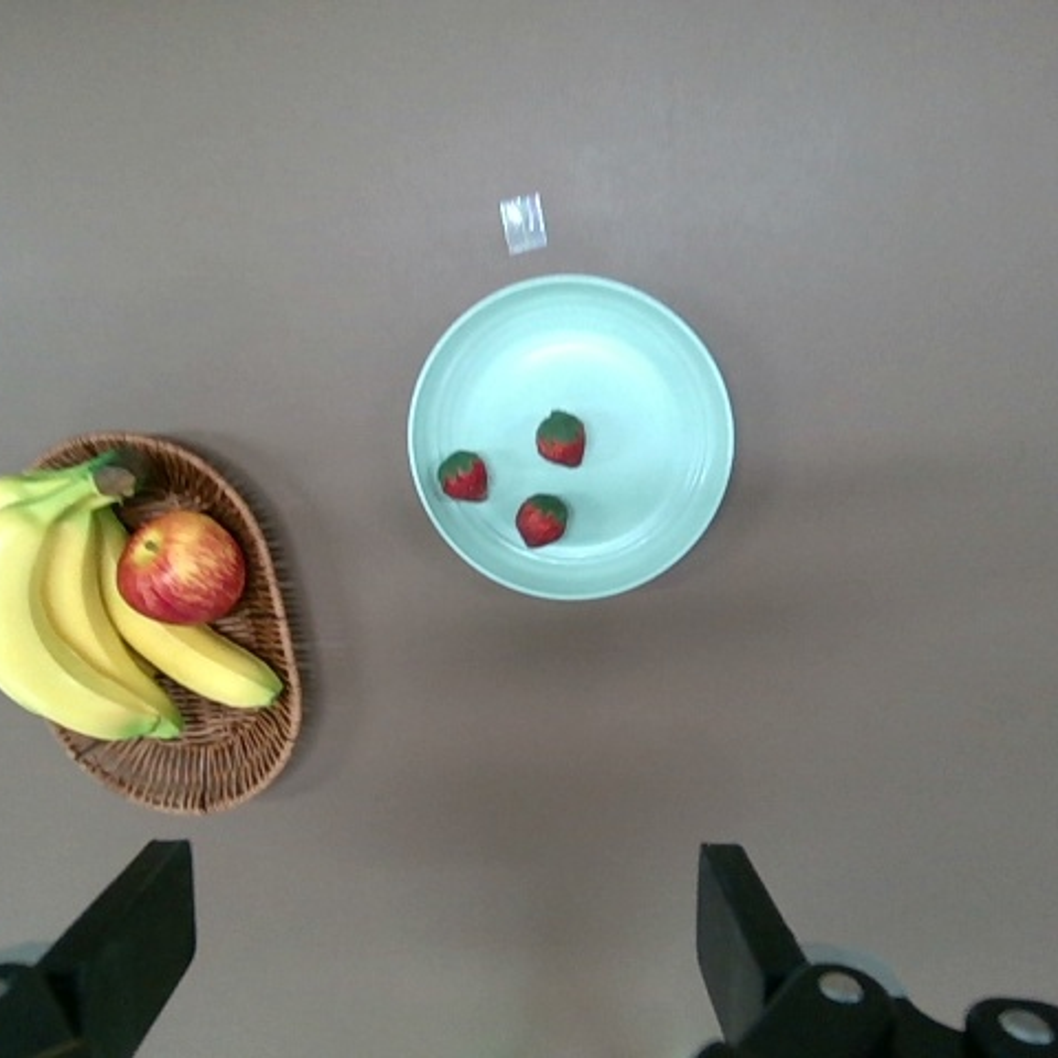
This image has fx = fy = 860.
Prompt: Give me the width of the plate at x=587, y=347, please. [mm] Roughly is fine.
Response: 197 millimetres

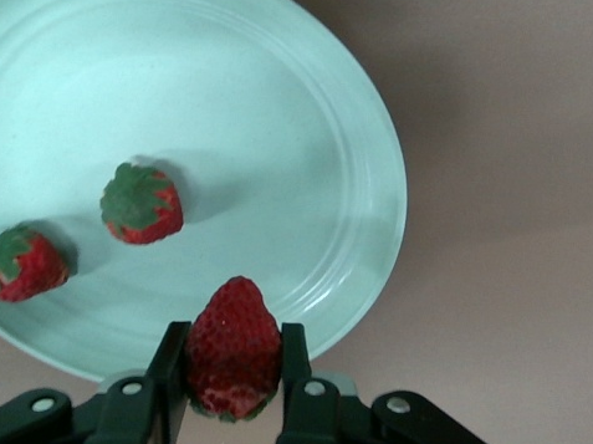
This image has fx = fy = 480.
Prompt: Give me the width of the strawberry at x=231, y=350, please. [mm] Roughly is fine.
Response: 28 millimetres

